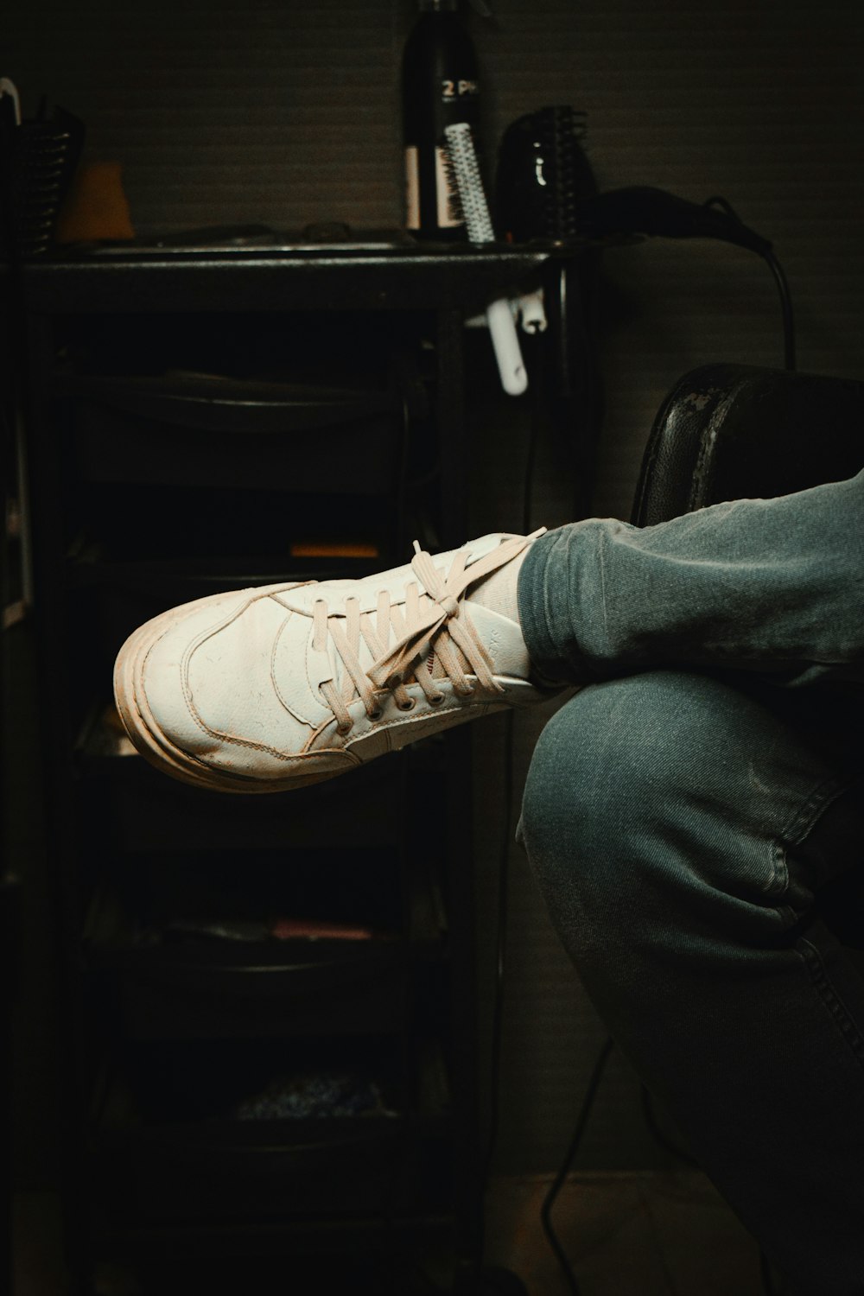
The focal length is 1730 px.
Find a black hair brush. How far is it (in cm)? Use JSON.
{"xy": [542, 175], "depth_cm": 142.1}
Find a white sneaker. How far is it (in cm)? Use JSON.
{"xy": [324, 668], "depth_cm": 112.4}
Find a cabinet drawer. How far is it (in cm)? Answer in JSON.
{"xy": [240, 445], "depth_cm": 132.9}
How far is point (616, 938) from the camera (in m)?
1.03
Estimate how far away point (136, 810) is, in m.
1.39
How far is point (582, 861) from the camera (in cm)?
103.5
